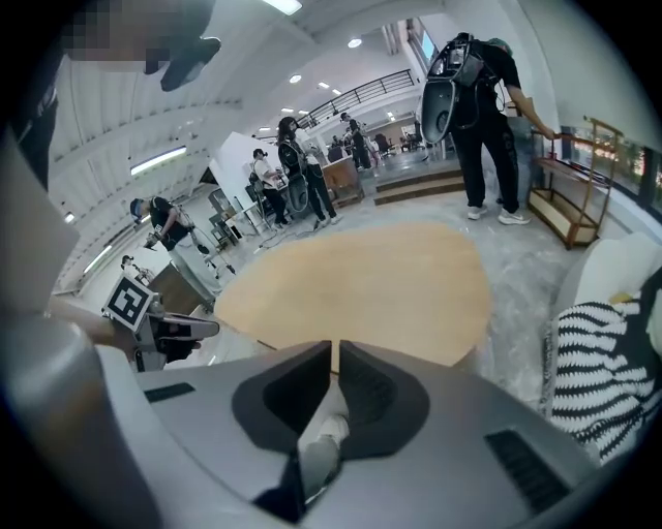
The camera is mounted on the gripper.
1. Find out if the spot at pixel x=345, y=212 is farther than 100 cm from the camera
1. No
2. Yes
2.
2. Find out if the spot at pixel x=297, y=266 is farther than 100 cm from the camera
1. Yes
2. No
2.
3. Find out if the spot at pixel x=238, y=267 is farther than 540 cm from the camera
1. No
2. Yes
1.
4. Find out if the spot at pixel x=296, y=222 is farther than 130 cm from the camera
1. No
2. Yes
2.
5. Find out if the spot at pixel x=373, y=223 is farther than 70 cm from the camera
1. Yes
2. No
1.
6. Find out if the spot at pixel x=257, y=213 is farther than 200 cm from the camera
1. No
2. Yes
2.
